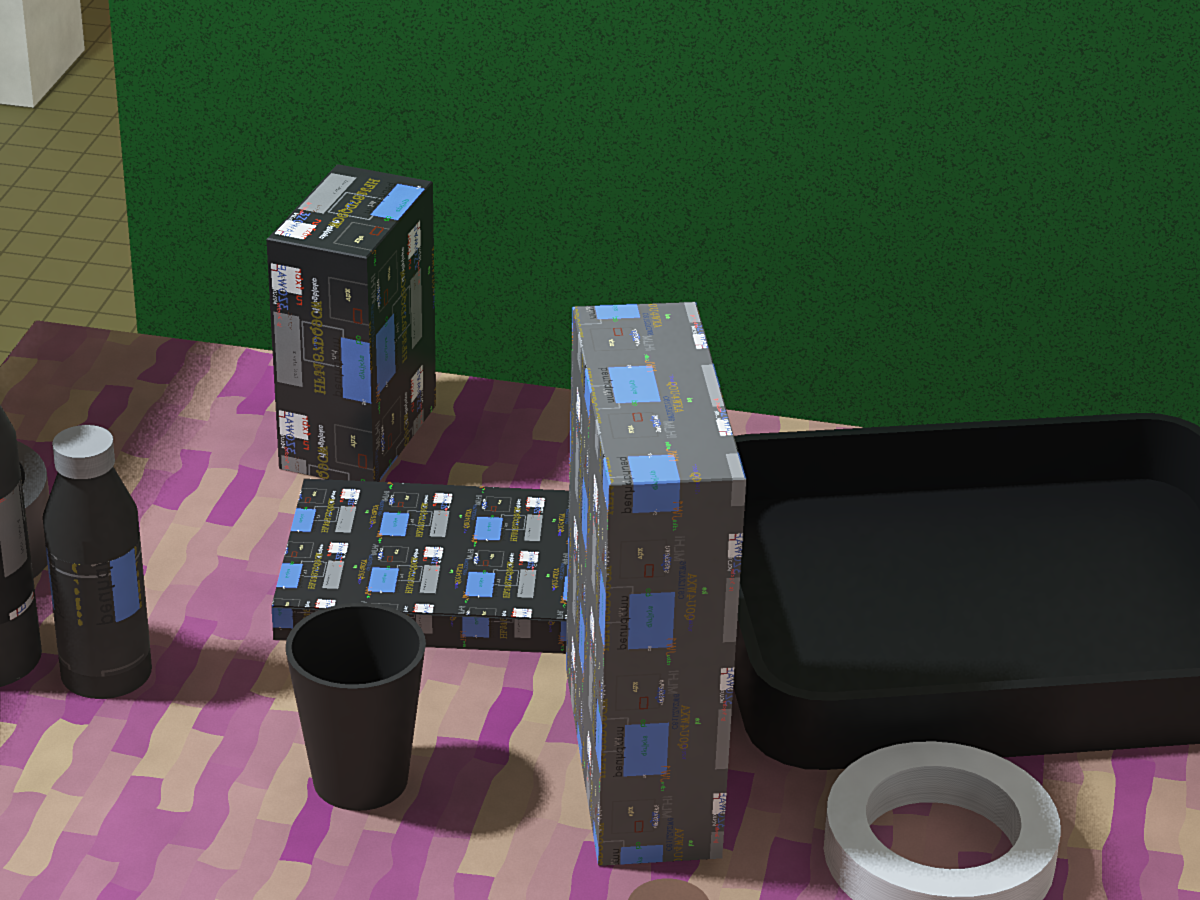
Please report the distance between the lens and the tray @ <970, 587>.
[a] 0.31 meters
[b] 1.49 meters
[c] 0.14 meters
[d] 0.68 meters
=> b
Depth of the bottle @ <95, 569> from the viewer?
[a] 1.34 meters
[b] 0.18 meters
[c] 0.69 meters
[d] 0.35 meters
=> a
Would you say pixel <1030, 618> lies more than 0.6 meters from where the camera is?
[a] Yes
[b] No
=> a
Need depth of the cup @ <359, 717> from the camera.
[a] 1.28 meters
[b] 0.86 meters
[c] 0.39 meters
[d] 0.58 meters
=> a
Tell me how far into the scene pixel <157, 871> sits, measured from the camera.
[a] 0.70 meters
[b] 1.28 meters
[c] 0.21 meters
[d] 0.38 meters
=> b
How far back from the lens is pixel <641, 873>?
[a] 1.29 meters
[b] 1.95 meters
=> a
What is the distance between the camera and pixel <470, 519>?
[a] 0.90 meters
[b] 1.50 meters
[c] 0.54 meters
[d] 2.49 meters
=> b
